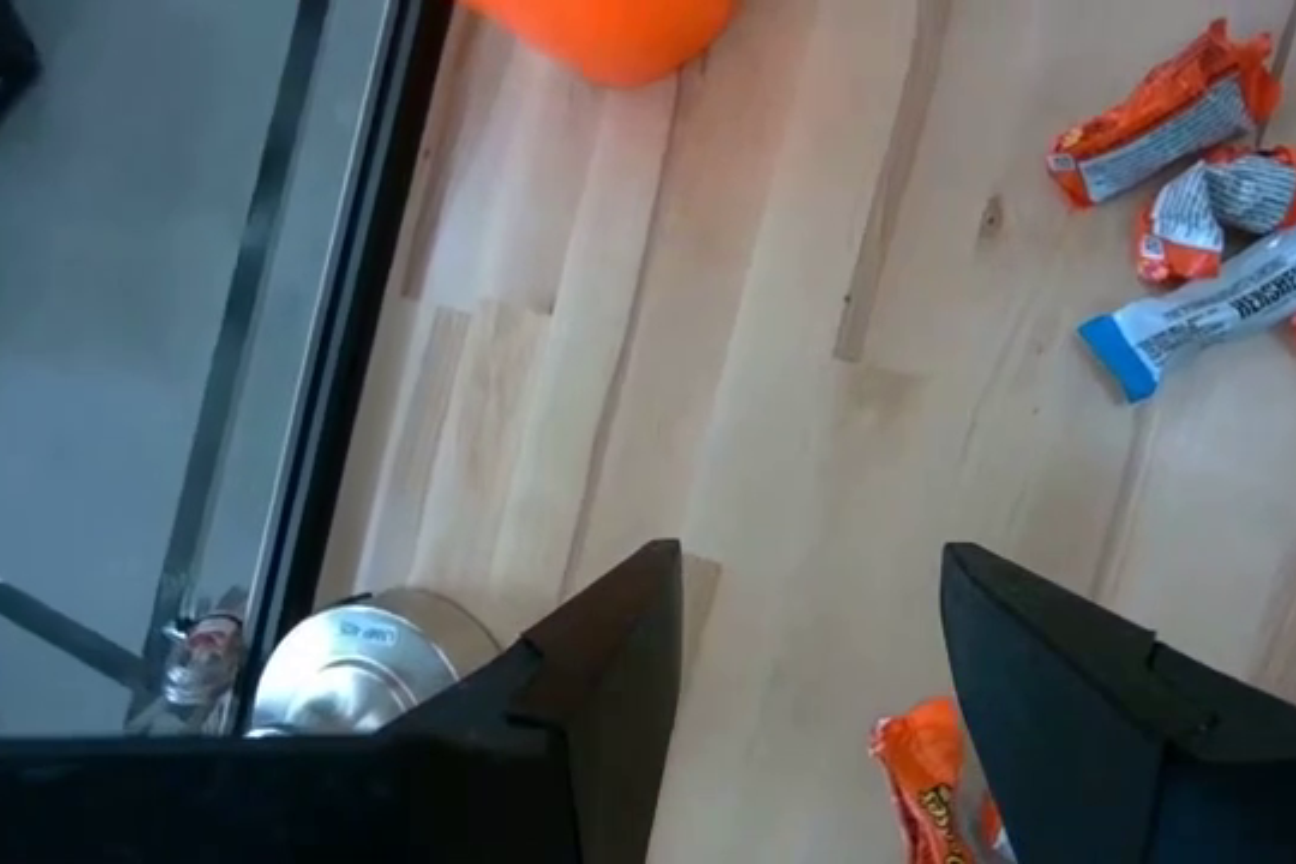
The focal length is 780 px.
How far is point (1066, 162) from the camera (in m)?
0.276
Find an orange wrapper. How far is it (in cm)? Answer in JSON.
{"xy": [1208, 94], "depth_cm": 26.1}
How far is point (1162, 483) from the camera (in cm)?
28.2
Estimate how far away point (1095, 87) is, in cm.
29.1
